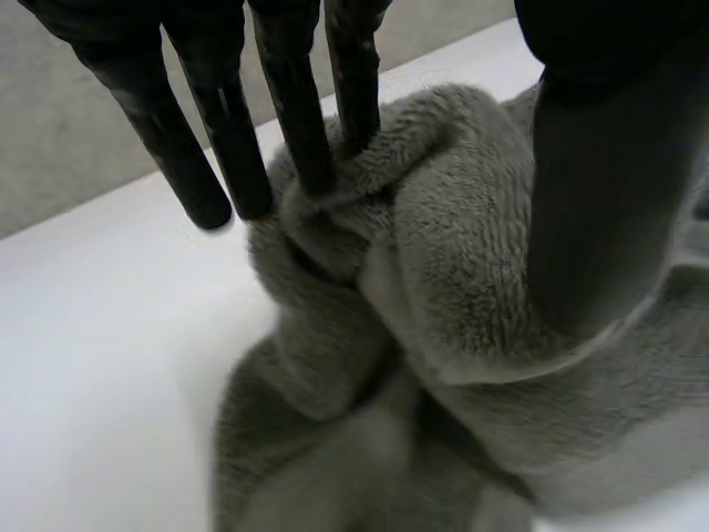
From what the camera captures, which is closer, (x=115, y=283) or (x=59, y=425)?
(x=59, y=425)

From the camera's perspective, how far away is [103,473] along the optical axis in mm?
266

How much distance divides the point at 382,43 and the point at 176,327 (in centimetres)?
63.6

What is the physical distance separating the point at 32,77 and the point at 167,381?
0.47 meters

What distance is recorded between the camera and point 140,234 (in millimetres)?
480

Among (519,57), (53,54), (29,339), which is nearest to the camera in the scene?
(29,339)

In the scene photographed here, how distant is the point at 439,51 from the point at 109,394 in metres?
0.78

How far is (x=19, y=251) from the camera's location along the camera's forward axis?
529 millimetres

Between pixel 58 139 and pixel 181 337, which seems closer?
pixel 181 337

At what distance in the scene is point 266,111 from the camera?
696 mm

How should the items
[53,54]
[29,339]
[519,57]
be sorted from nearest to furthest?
[29,339], [53,54], [519,57]

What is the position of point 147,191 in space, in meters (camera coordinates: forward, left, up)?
(0.583, 0.280, 0.106)

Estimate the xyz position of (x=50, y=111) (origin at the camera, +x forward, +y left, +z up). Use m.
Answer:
(0.551, 0.390, 0.203)

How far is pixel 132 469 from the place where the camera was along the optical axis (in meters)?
0.27

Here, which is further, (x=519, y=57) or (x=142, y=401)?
(x=519, y=57)

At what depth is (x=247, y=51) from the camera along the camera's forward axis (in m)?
0.65

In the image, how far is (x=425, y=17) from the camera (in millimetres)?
786

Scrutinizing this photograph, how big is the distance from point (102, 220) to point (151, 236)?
0.421 feet

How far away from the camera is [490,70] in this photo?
27.24 inches

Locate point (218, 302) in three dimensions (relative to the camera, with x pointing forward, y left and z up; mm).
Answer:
(355, 112, -26)

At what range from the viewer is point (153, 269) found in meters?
0.41

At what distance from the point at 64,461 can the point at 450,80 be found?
2.213 ft

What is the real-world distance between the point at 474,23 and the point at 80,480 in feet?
3.07
